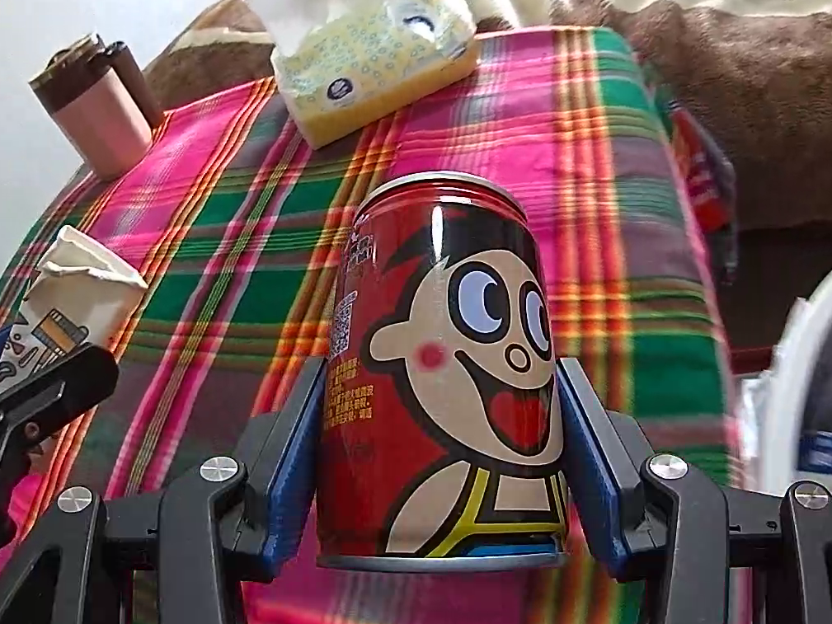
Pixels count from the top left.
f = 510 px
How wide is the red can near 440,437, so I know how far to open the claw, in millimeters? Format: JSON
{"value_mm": 45}
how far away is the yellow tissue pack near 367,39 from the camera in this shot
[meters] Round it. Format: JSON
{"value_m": 0.31}
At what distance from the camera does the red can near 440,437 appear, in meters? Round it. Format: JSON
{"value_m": 0.08}
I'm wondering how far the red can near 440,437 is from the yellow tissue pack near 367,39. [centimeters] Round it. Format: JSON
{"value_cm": 29}
